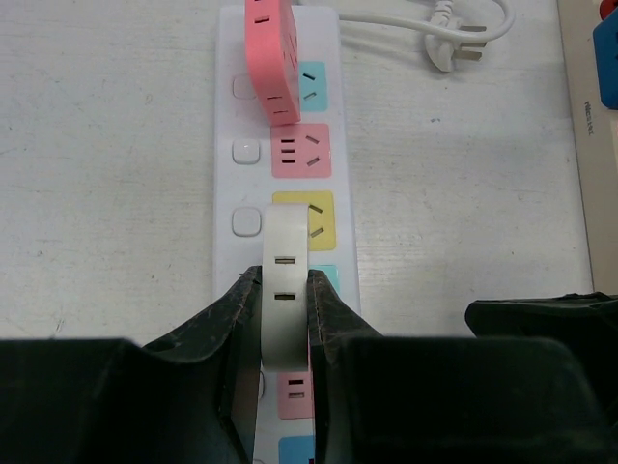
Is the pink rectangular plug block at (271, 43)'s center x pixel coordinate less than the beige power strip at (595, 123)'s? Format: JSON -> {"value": "yes"}
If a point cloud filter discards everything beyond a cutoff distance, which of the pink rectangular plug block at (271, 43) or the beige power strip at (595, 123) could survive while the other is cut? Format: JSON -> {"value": "the pink rectangular plug block"}
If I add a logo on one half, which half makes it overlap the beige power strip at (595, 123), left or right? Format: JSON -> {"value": "right"}
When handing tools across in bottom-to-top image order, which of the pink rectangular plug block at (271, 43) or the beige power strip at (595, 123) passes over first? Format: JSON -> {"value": "the beige power strip"}
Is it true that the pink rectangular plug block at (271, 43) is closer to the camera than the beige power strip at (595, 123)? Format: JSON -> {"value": "yes"}
